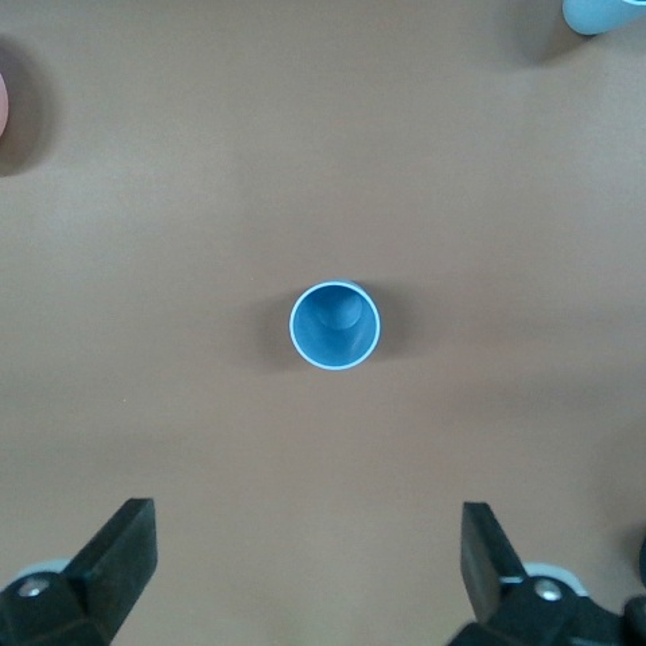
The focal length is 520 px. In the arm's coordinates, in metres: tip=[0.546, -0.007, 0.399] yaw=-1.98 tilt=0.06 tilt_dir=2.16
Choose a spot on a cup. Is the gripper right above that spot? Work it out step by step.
Cup: pixel (334, 316)
Going straight down, the gripper lands at: (346, 319)
Gap right in the image ≈ -0.012 m
Gap up in the image ≈ 0.003 m
Image right, in the arm's axes = (cos(yaw), sin(yaw)) = (cos(-1.98), sin(-1.98)) = (-0.398, -0.917)
Image up, in the arm's axes = (-sin(yaw), cos(yaw)) = (0.917, -0.398)
Move = gap right · image right + gap up · image up = -0.012 · (-0.398, -0.917) + 0.003 · (0.917, -0.398) = (0.008, 0.010) m
New position = tip + move = (0.546, -0.007) + (0.008, 0.010) = (0.554, 0.003) m
Length of the move = √(0.008² + 0.010²) = 0.013 m
Lined up (within 0.02 m)? 0.013 < 0.02, so yes
